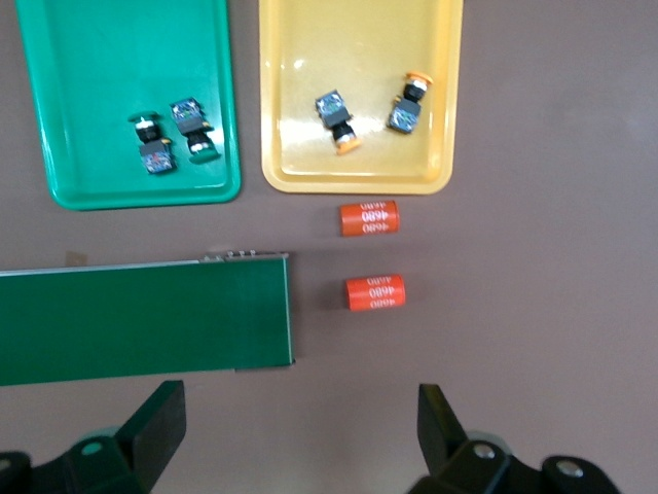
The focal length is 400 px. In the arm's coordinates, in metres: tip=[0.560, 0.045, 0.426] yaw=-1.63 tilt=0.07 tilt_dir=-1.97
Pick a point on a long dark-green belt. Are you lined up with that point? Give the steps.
Long dark-green belt: at (144, 320)
Spot straight below the gripper: (301, 248)
Offset right in the image ≈ -0.208 m
Offset up in the image ≈ -0.080 m
Image right, in the arm's axes = (cos(yaw), sin(yaw)) = (cos(-1.63), sin(-1.63)) = (-0.059, -0.998)
Image up, in the arm's axes = (-sin(yaw), cos(yaw)) = (0.998, -0.059)
Move = offset right × image right + offset up × image up = -0.208 × (-0.059, -0.998) + (-0.080) × (0.998, -0.059) = (-0.068, 0.212) m
Target = tip + move = (0.560, 0.045) + (-0.068, 0.212) = (0.492, 0.257) m
Distance to move = √((-0.068)² + 0.212²) = 0.223 m
Lined up (within 0.02 m)? 0.223 ≥ 0.02, so no
